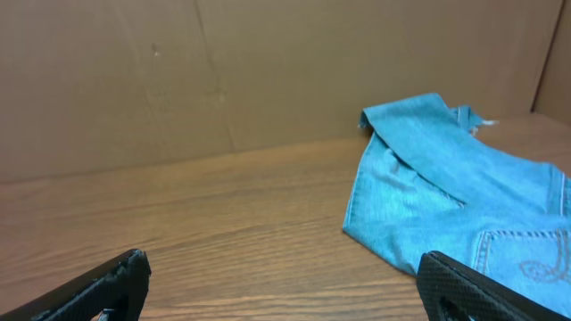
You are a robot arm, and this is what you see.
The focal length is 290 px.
Determine whether the jeans seen at (451, 197) is positioned to the right of the gripper in the frame. Write 1 for yes and 0 for no. 1
How much more forward travel do the fingers need to be level with the jeans seen at (451, 197)? 297 mm
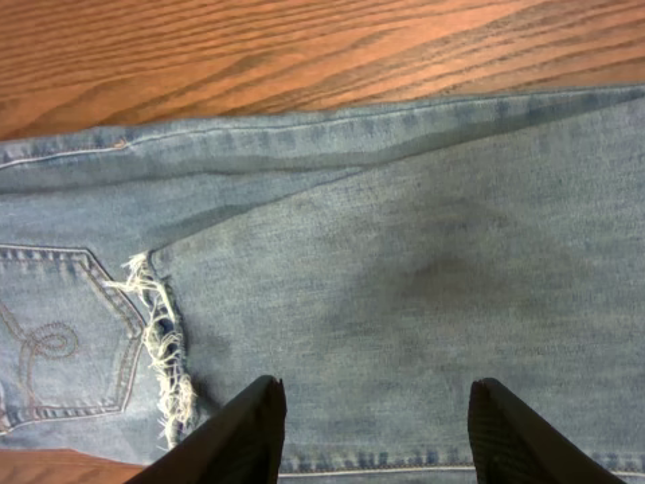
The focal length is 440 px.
How much more forward travel do the fingers need to be level with the jeans seen at (386, 253)? 144 mm
